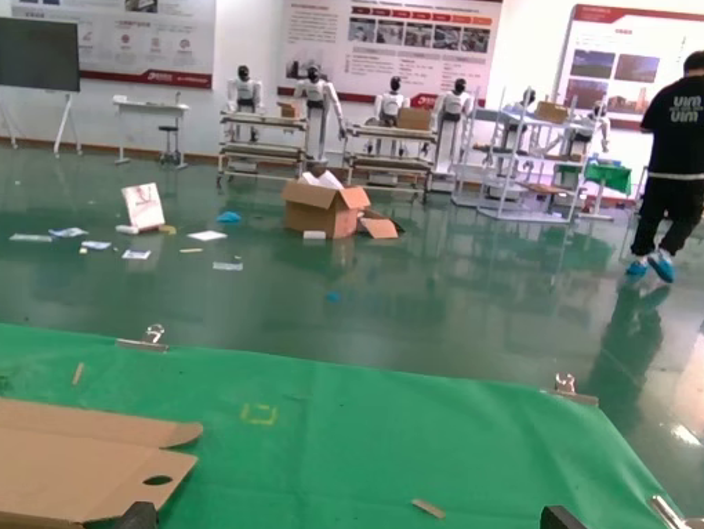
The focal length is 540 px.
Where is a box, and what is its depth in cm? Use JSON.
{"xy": [315, 207], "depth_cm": 433.0}
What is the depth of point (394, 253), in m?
4.005
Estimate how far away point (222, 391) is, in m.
0.670
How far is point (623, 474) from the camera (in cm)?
57.6
